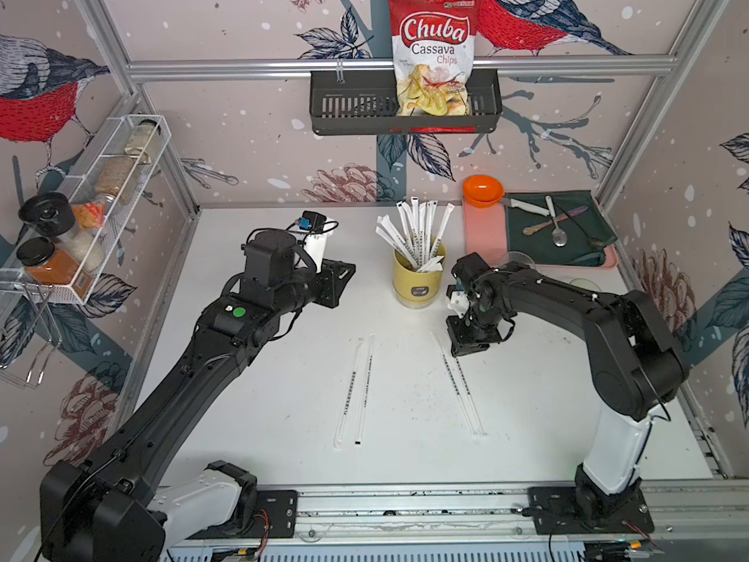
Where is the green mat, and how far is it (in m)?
(576, 231), 1.154 m
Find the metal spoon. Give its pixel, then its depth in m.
(559, 237), 1.146 m
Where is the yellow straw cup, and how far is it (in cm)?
(414, 289), 93.8 cm
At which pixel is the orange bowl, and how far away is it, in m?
(479, 190), 1.194 m
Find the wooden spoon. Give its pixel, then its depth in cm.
(527, 231), 115.0 cm
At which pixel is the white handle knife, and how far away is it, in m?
(514, 202), 1.212 m
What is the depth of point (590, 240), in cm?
112.6
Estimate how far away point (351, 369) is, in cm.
91.5
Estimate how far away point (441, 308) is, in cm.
102.0
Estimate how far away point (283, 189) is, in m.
1.24
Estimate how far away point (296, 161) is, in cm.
118.2
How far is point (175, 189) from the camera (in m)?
1.20
